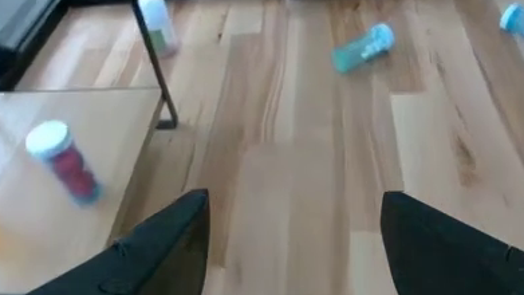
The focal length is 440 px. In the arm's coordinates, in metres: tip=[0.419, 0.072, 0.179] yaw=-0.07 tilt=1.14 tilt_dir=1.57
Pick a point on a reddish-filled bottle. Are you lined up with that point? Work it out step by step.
Reddish-filled bottle: pixel (63, 161)
Going straight down, the gripper lands: below the picture
Offset right in the picture ≈ -0.157 m
Offset up in the picture ≈ 0.122 m
Picture right, in the arm's axes = (cos(yaw), sin(yaw)) = (cos(-0.07), sin(-0.07)) = (0.998, -0.070)
Picture up, in the arm's axes = (-sin(yaw), cos(yaw)) = (0.070, 0.998)
Move = offset right × picture right + offset up × picture up = -0.157 × (0.998, -0.070) + 0.122 × (0.070, 0.998) = (-0.148, 0.133) m
Target = tip + move = (0.419, 0.072) + (-0.148, 0.133) = (0.271, 0.205) m
Distance to move = √((-0.148)² + 0.133²) = 0.199 m
Lined up (within 0.02 m)? 0.199 ≥ 0.02, so no
